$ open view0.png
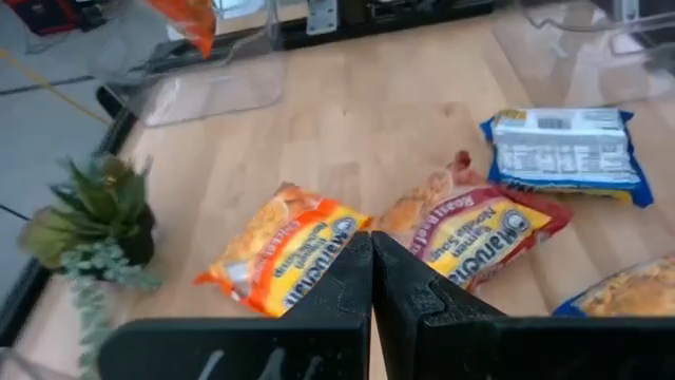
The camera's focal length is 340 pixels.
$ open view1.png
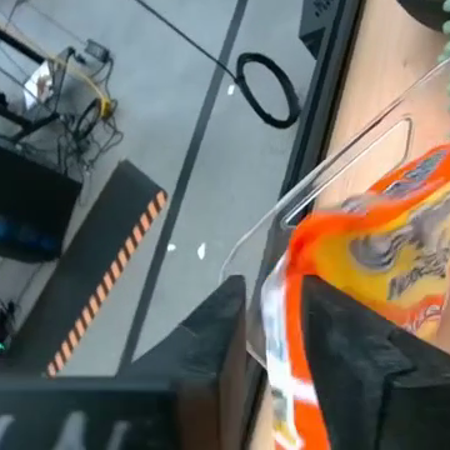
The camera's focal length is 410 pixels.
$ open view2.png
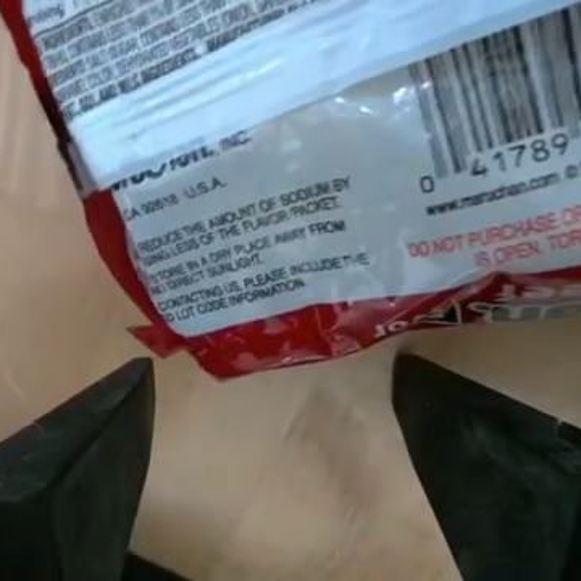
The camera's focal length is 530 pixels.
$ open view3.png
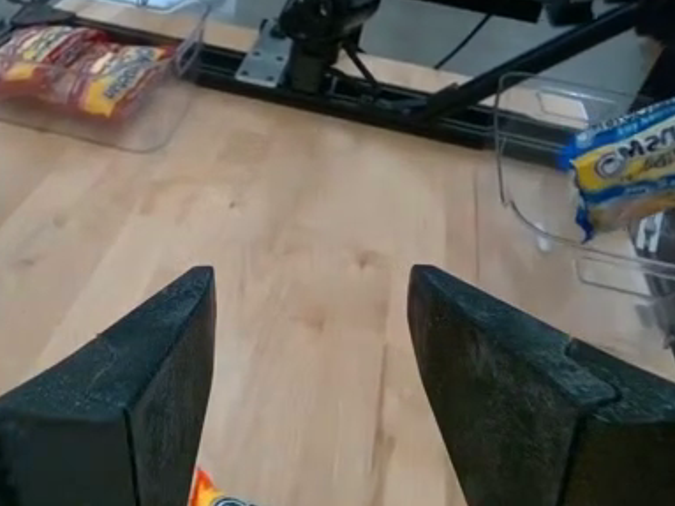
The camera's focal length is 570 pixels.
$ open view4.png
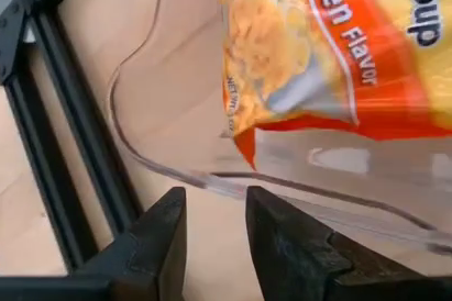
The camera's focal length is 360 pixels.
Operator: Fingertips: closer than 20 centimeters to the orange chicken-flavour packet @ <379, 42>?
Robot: yes
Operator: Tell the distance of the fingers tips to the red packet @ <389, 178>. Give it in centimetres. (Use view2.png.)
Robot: about 5.7 centimeters
